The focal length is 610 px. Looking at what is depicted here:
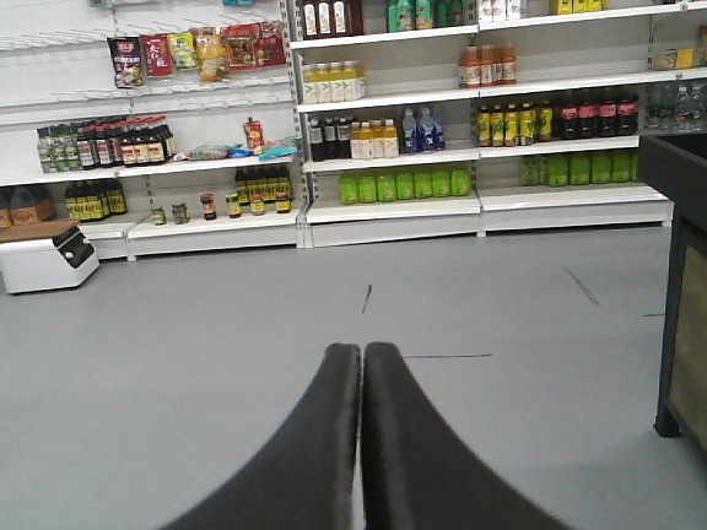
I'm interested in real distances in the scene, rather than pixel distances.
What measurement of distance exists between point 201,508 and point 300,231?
3.008 meters

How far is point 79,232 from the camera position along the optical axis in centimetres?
300.2

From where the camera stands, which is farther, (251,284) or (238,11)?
(238,11)

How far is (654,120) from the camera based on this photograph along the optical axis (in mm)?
3034

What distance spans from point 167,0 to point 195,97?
0.490 metres

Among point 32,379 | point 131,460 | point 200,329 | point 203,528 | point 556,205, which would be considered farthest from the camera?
point 556,205

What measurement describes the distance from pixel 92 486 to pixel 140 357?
657 mm

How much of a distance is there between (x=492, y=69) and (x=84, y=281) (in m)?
2.211

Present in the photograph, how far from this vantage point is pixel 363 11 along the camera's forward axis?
3012 mm

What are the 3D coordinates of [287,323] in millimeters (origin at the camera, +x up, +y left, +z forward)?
(-219, 248, 2297)

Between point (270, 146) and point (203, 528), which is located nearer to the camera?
point (203, 528)

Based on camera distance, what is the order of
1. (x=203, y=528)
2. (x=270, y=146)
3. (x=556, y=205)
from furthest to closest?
(x=270, y=146) → (x=556, y=205) → (x=203, y=528)

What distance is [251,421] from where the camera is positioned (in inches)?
68.21

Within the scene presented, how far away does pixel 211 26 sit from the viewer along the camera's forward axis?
10.193ft

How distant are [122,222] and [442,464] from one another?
11.474 ft

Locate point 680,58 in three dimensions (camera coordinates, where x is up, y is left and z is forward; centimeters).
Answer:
(95.9, -151.2, 278.1)

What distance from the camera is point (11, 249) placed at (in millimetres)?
2786

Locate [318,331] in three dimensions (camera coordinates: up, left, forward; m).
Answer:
(-0.242, 0.128, 2.209)

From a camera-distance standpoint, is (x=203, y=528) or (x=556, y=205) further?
(x=556, y=205)

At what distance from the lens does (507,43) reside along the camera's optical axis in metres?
3.003

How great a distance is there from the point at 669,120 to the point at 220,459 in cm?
259.9

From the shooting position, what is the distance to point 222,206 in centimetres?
336.0

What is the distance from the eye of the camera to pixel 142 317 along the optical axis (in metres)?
2.485
